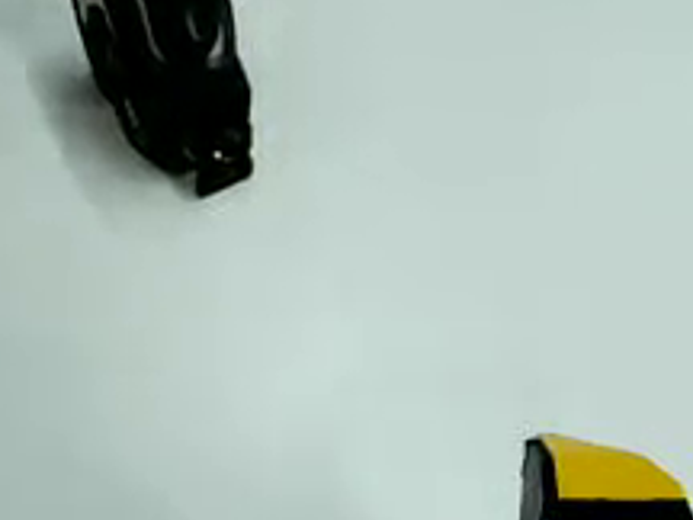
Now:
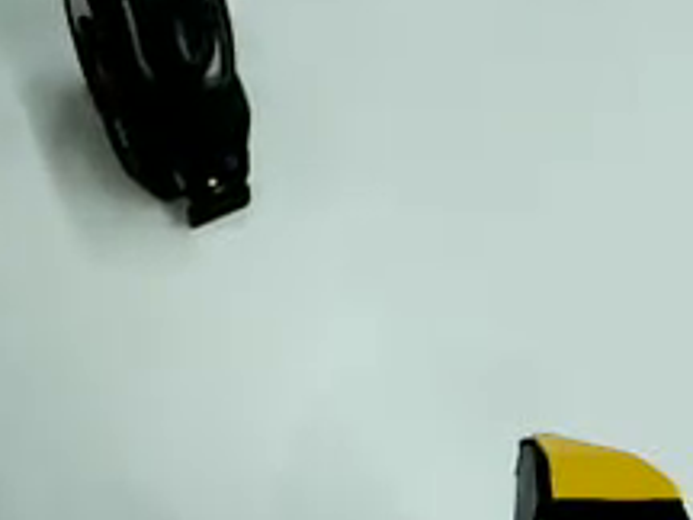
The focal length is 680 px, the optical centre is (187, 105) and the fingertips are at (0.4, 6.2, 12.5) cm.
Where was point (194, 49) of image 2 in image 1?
[201, 31]
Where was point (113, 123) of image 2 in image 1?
[123, 104]
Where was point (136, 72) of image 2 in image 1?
[146, 55]
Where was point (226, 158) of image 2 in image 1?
[229, 132]
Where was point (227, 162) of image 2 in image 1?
[230, 135]
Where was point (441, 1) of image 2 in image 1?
out of view
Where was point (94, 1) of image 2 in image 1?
out of view
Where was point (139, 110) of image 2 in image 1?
[147, 90]
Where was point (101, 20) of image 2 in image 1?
[110, 7]
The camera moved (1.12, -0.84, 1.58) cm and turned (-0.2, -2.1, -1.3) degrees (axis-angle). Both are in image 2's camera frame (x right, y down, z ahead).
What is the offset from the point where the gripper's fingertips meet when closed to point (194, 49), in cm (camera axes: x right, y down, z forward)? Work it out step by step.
Match in image 1: (201, 31)
Lens distortion: small
Corrected for the turn = (201, 31) rotated by (0.2, 2.1, 1.3) degrees = (228, 29)
Disparity in x = 228 - 194 = 34 px
Pixels from centre = 228 - 187 = 41 px
Depth = (focal length · move right - pixels from centre · move ahead) / disparity = (680 · 1.12 - 41 · 1.58) / 34 = (761.6 - 64.78) / 34 = 696.82 / 34 = 20.5 cm
Right of the camera = (x - centre x) · depth / focal length = (194 - 187) · 20.5 / 680 = 0.2 cm
Down from the camera = (y - centre y) · depth / focal length = (49 - 105) · 20.5 / 680 = -1.7 cm
From the fingertips = (right, down, depth) - fingertips = (0.2, -1.7, 20.5) - (0.4, 6.2, 12.5) = (-0.2, -7.9, 8.0) cm
Between the fingers? no
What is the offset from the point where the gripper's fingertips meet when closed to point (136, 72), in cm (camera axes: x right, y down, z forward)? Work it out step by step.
Match in image 1: (146, 55)
Lens distortion: small
Corrected for the turn = (146, 55) rotated by (0.2, 2.1, 1.3) degrees = (172, 52)
Disparity in x = 172 - 136 = 36 px
Pixels from centre = 172 - 187 = -15 px
Depth = (focal length · move right - pixels from centre · move ahead) / disparity = (680 · 1.12 - (-15) · 1.58) / 36 = (761.6 - (-23.7)) / 36 = 785.3 / 36 = 21.8 cm
Right of the camera = (x - centre x) · depth / focal length = (136 - 187) · 21.8 / 680 = -1.6 cm
Down from the camera = (y - centre y) · depth / focal length = (72 - 105) · 21.8 / 680 = -1.1 cm
From the fingertips = (right, down, depth) - fingertips = (-1.6, -1.1, 21.8) - (0.4, 6.2, 12.5) = (-2.0, -7.3, 9.3) cm
Between the fingers? no
